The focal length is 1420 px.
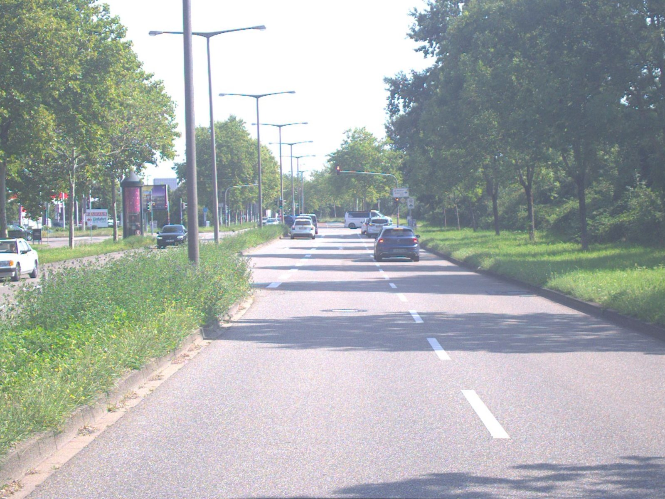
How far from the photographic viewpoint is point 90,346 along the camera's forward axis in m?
13.2

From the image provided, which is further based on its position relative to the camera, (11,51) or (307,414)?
(11,51)

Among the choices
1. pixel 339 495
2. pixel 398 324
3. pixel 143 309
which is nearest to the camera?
pixel 339 495

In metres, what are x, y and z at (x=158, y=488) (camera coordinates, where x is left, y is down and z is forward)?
(1.01, 1.37, 8.22)

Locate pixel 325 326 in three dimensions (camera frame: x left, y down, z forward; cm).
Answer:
(10, 111, 2084)

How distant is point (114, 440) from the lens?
993 centimetres

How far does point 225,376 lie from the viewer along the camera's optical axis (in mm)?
14140

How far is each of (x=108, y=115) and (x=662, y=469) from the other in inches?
2173

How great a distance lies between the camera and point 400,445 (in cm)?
993

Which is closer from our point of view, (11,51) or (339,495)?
(339,495)

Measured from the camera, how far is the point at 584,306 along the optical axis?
2570cm

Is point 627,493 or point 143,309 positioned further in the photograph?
point 143,309

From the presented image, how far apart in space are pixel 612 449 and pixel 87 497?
3.69m

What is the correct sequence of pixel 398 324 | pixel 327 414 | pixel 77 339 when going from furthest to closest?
pixel 398 324
pixel 77 339
pixel 327 414

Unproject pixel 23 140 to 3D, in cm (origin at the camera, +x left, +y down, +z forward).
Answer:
(1342, -469, 6176)

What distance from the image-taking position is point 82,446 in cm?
961

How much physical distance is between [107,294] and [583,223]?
50.3m

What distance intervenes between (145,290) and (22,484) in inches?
327

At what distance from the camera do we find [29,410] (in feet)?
28.8

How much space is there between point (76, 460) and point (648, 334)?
12.0m

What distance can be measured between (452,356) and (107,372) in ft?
19.5

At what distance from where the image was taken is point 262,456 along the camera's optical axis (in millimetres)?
9350

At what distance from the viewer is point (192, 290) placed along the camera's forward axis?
19069 millimetres
